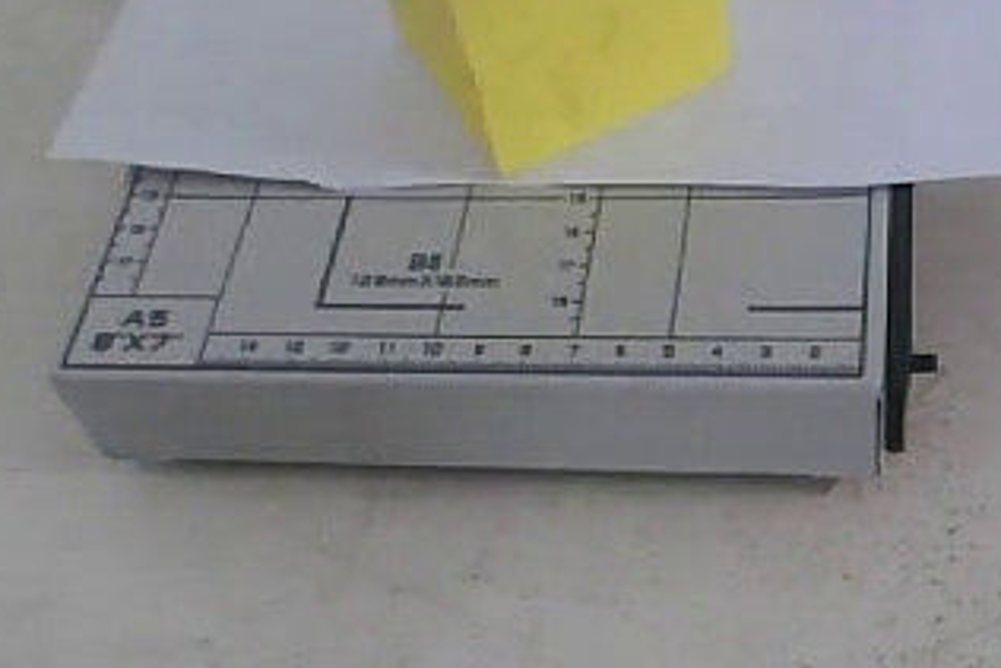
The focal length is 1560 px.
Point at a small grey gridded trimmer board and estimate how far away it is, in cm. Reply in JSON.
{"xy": [663, 330], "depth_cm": 32.5}
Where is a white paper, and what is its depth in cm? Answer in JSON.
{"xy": [939, 30], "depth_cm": 36.2}
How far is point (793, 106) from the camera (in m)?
0.35
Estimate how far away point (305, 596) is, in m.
0.34
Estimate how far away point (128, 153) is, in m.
0.37
